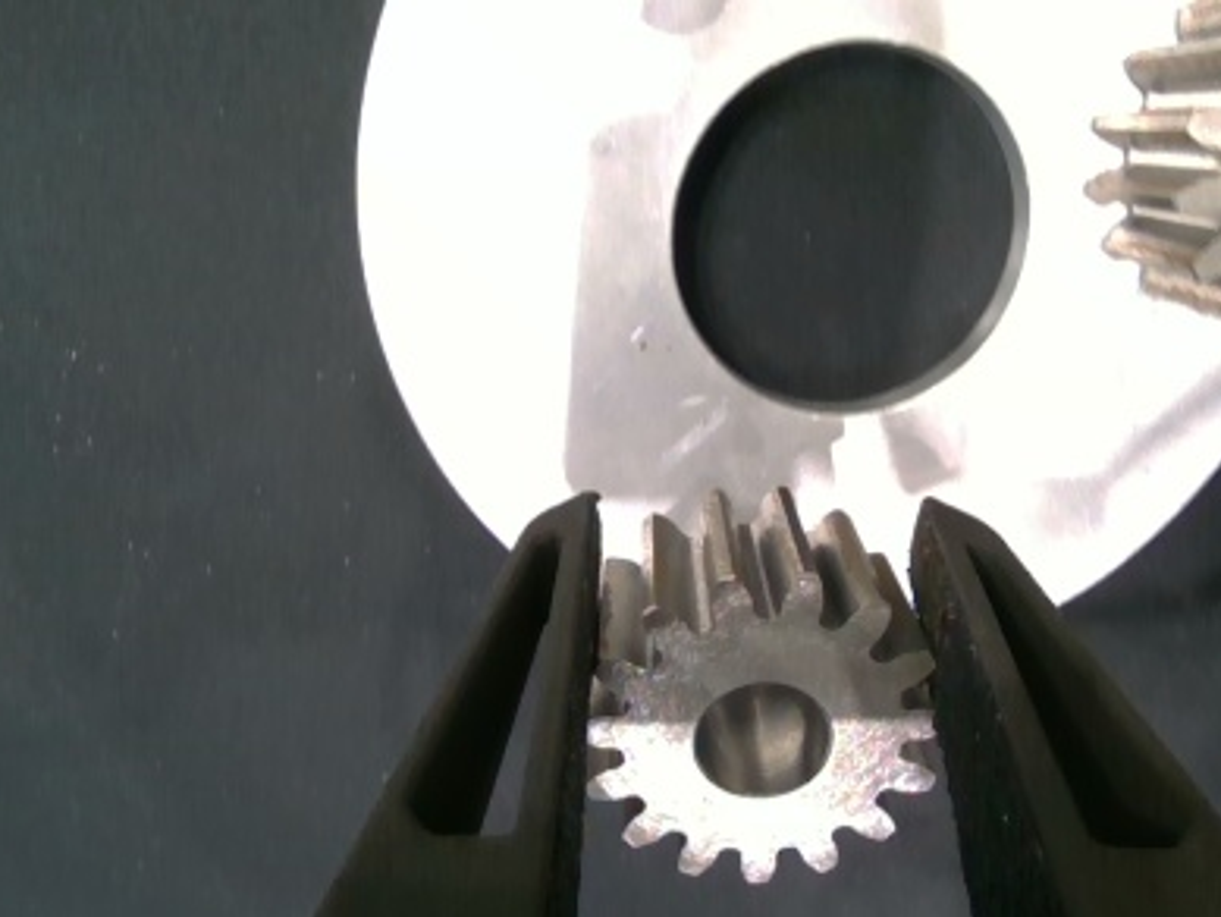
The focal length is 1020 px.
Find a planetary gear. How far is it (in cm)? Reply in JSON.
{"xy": [761, 705], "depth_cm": 11.5}
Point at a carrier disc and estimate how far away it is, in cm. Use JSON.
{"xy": [513, 315], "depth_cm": 14.5}
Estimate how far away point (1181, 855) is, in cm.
7.7
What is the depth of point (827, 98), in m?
0.14
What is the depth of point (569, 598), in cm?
10.3
